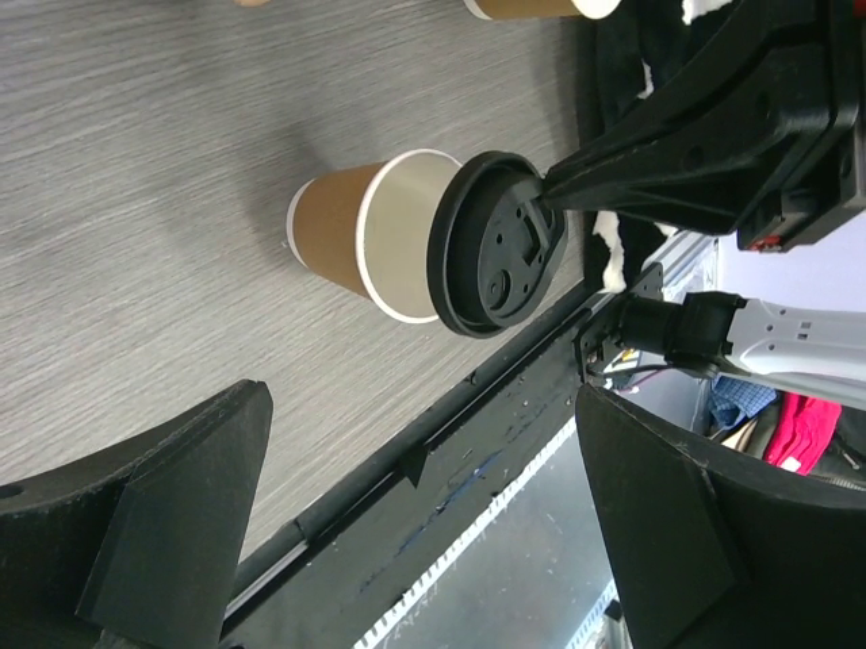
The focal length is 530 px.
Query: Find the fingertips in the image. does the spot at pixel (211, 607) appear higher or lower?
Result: The spot at pixel (211, 607) is lower in the image.
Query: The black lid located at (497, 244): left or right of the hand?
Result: Should be right.
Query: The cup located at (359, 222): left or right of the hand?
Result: Should be left.
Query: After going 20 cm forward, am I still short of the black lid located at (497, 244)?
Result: no
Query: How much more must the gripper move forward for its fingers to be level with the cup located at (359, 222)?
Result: 4.3 in along the approach axis.
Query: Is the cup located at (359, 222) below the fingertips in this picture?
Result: No.
